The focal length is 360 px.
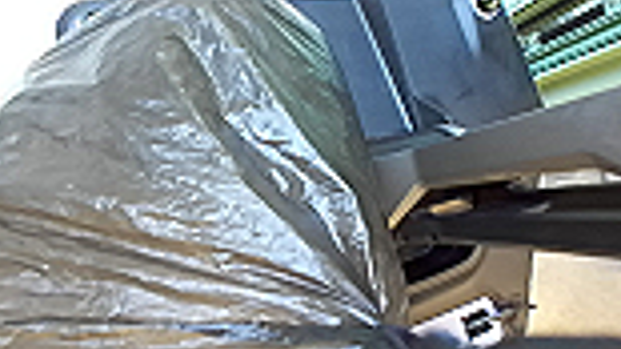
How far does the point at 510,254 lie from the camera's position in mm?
501

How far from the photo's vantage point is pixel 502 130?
198 mm

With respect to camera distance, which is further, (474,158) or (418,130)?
(418,130)

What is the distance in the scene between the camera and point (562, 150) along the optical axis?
0.554 ft

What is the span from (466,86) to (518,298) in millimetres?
307

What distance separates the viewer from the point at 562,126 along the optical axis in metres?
0.17

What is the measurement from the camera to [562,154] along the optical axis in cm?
16.9

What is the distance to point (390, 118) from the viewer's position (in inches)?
20.31

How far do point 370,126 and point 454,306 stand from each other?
0.26 metres

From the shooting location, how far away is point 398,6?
1.726 feet

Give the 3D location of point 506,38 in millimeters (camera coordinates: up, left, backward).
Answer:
(216, -311, -572)

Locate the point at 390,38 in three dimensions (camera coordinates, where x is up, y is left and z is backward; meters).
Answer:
(0.196, -0.115, -0.520)

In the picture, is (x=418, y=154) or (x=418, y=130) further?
(x=418, y=130)

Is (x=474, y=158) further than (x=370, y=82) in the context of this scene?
No

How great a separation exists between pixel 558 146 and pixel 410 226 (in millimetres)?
124

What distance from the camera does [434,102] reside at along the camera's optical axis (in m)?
0.51

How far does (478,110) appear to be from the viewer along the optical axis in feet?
1.73

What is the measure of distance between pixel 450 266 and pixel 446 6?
38.7cm

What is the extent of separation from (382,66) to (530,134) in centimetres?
37.9

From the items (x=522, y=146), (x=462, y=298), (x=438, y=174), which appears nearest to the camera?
(x=522, y=146)

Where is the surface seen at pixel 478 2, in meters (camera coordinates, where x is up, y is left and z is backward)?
(0.267, -0.260, -0.558)

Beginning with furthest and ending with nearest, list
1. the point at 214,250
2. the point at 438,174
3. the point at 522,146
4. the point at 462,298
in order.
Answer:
the point at 462,298
the point at 438,174
the point at 522,146
the point at 214,250

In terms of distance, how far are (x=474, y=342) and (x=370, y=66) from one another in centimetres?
39.9
